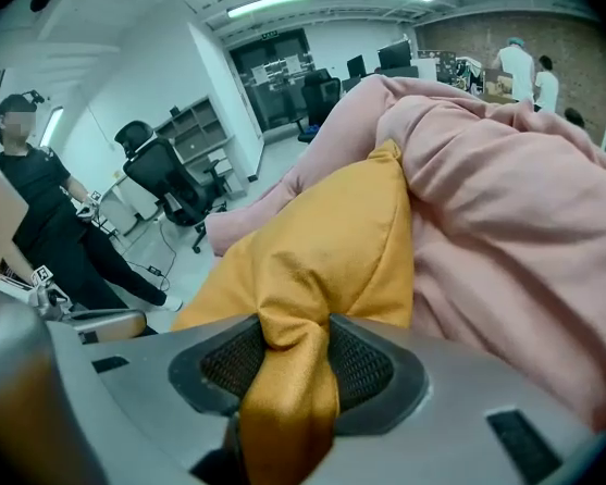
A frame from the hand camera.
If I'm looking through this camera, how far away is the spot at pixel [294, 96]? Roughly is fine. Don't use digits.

Ten feet.

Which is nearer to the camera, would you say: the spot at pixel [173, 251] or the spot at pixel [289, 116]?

The spot at pixel [173, 251].

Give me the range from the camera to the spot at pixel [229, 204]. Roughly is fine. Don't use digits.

Six feet.

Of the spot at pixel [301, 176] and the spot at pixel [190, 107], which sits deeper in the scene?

The spot at pixel [190, 107].

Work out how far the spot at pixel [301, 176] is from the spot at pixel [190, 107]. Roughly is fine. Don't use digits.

Seven feet.

